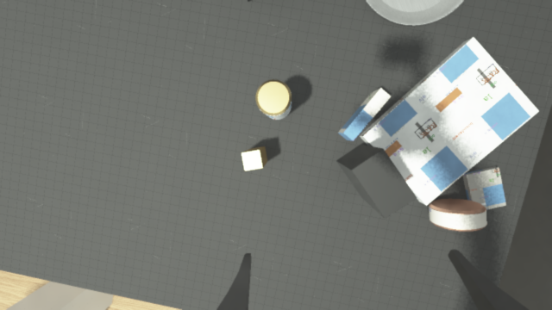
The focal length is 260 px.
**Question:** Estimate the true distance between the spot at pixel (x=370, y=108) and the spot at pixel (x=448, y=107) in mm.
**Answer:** approx. 147 millimetres

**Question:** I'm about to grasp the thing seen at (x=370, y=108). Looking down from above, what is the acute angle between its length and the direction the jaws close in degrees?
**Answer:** approx. 50 degrees

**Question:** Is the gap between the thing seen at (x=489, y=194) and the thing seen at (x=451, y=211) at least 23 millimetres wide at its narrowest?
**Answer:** nope

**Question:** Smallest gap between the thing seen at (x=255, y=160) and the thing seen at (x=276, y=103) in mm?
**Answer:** approx. 56 millimetres

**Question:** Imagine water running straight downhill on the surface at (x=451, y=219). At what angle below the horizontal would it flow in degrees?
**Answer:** approx. 41 degrees

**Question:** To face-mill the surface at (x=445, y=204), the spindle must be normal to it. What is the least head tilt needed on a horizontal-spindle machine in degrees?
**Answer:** approx. 0 degrees

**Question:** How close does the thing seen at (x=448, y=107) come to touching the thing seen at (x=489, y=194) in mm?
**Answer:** approx. 12 millimetres

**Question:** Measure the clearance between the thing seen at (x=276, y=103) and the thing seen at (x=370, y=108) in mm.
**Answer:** approx. 102 millimetres

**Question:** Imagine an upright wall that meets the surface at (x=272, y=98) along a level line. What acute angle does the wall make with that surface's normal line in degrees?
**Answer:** approx. 0 degrees

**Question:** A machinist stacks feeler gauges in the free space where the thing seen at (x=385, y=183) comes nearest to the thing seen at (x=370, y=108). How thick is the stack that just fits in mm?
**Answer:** approx. 22 millimetres

